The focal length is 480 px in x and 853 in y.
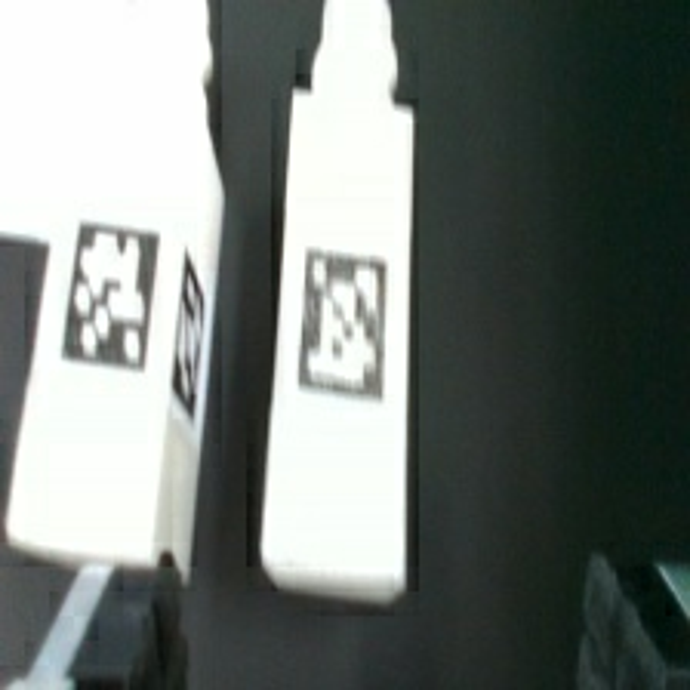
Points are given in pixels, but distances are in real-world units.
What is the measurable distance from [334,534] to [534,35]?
122 millimetres

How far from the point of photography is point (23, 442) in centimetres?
10.3

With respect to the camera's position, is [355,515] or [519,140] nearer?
[355,515]

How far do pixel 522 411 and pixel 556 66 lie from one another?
0.07 meters

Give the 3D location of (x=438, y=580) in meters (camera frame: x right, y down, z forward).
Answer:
(0.024, 0.037, 0.131)

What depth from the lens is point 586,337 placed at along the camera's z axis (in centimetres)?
14.6

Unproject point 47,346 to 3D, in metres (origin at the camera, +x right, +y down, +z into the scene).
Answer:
(-0.066, 0.001, 0.107)

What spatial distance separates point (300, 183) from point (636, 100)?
0.12 metres

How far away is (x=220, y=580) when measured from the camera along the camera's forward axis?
12.8cm

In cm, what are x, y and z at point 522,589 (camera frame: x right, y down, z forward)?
(4.6, 3.8, 13.2)

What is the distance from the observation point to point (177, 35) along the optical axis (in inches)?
5.10

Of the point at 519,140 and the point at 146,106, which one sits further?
the point at 519,140

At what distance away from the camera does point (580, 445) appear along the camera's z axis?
0.14 metres

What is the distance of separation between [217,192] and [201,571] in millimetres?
59

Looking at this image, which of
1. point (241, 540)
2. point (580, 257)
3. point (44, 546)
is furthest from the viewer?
point (580, 257)

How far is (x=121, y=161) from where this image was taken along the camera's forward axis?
11.5 cm

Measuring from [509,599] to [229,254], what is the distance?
96 mm

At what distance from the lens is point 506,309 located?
14.6 cm

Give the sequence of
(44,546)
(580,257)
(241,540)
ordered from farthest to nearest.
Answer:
1. (580,257)
2. (241,540)
3. (44,546)

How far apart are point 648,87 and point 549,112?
0.116 feet

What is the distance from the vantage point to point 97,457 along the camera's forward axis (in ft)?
0.34

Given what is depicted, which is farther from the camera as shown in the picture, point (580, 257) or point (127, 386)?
point (580, 257)

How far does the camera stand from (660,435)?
14.2 cm
